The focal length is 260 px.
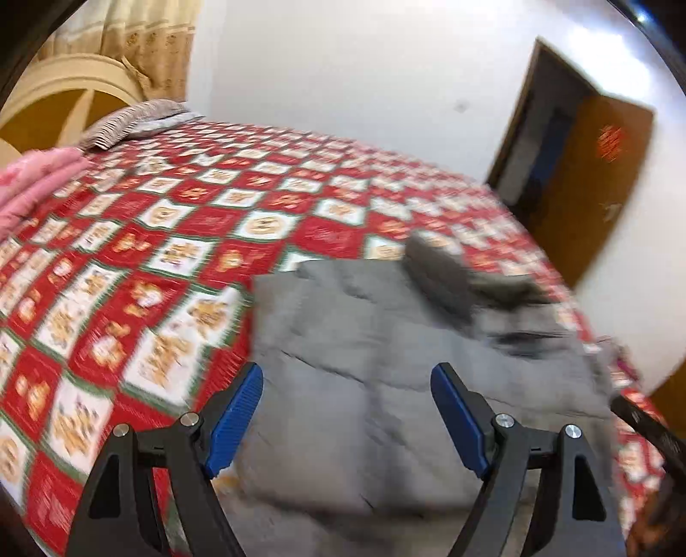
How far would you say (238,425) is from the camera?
8.0cm

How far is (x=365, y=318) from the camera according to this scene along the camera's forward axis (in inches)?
9.38

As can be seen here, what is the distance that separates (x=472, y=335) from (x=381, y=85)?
6.733ft

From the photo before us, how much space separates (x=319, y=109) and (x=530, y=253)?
6.161 ft

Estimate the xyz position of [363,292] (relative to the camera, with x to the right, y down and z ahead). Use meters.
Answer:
(0.017, -0.003, 0.268)

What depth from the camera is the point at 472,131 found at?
1.64 meters

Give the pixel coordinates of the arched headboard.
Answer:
(63, 98)

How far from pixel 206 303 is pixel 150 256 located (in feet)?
0.41

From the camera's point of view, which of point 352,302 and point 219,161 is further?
point 219,161

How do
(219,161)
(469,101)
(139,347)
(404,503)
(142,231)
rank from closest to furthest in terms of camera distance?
(404,503)
(139,347)
(142,231)
(219,161)
(469,101)

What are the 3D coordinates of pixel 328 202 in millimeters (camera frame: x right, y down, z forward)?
(-34, -172, 462)

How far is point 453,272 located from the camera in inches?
10.05

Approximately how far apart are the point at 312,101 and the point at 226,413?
221.5cm

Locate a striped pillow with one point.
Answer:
[135, 119]

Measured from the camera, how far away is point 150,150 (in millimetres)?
592

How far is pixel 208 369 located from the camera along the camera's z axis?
0.18 m

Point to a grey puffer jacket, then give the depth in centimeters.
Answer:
[344, 317], 23.4 centimeters

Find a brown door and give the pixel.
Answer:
(597, 184)

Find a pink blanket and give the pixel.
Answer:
(34, 179)

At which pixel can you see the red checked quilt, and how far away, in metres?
(141, 274), 0.236 metres

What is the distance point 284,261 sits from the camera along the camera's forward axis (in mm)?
307

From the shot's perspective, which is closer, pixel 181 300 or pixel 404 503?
pixel 404 503

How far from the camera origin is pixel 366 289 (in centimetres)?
27.2
